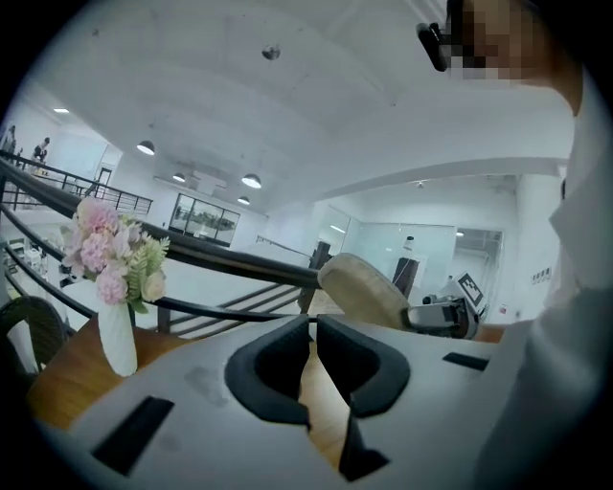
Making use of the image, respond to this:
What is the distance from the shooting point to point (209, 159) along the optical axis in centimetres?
391.5

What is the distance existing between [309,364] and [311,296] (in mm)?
1822

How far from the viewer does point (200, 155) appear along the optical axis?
12.152 feet

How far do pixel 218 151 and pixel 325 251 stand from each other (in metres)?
4.33

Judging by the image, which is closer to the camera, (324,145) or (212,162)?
(324,145)

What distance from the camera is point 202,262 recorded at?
37.0 cm

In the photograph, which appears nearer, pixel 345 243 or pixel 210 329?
pixel 210 329

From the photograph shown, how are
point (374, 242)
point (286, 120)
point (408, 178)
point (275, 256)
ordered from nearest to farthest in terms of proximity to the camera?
point (408, 178) < point (275, 256) < point (286, 120) < point (374, 242)

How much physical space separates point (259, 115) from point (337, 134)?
1.67 metres

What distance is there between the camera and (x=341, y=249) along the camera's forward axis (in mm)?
3883

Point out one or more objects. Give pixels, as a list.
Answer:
- white vase (116,336)

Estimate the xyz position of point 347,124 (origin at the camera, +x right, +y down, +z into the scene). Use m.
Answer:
(0.714, -2.246, 2.230)

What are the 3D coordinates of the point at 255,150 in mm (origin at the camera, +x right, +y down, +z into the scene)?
(-1464, -2556, 3432)

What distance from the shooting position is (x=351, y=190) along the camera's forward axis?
2.12 meters

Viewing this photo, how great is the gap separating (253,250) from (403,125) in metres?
2.48

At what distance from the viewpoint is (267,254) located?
1.89m

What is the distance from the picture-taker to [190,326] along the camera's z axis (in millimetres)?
1302

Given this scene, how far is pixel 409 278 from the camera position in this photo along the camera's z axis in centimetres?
105.9
